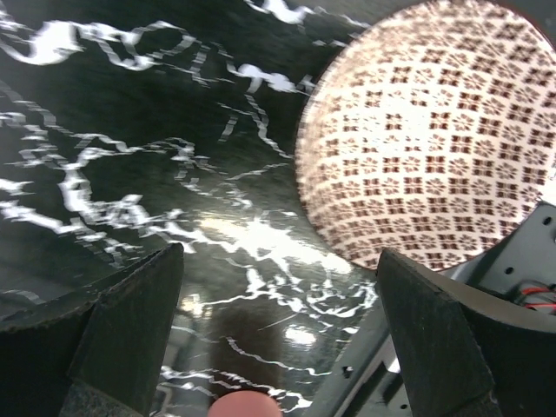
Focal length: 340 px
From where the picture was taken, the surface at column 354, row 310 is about 247 millimetres away.
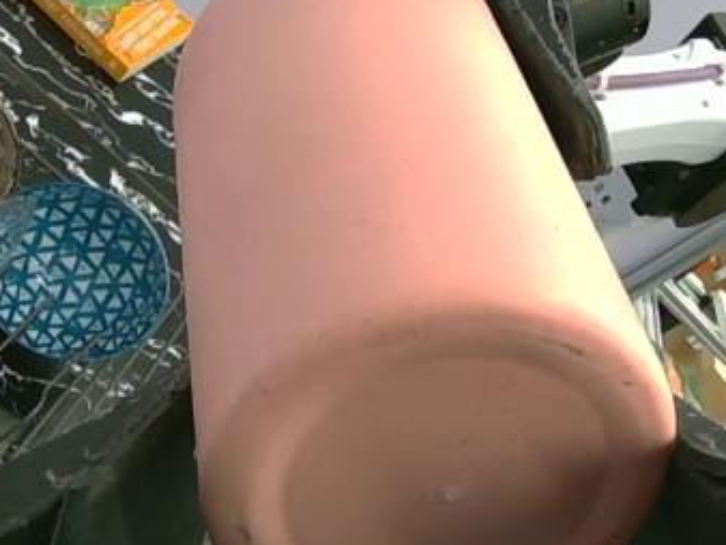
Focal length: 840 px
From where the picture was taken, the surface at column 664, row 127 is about 447 millimetres away.
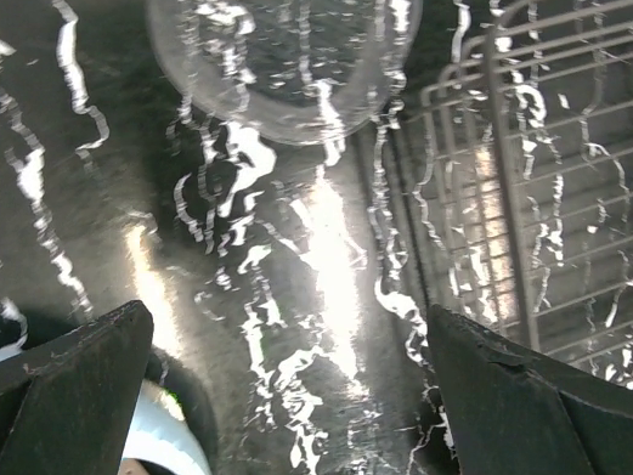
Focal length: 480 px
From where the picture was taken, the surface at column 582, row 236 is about 352 millimetres away.
